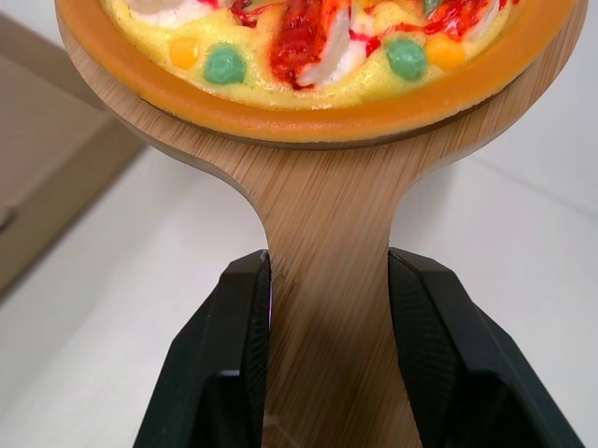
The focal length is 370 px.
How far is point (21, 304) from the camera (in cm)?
20.4
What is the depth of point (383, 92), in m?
0.097
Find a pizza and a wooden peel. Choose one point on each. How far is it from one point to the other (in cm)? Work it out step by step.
Pizza: pixel (260, 53), depth ≈ 10.0 cm
Wooden peel: pixel (324, 204), depth ≈ 10.1 cm
Gap across the image ≈ 4.5 cm
Depth gap = 10.1 - 10.0 = 0.1 cm
Straight-line distance = √(gap across the image² + depth gap²) = √(4.5² + 0.1²) = 4.5 cm
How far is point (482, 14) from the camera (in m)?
0.101
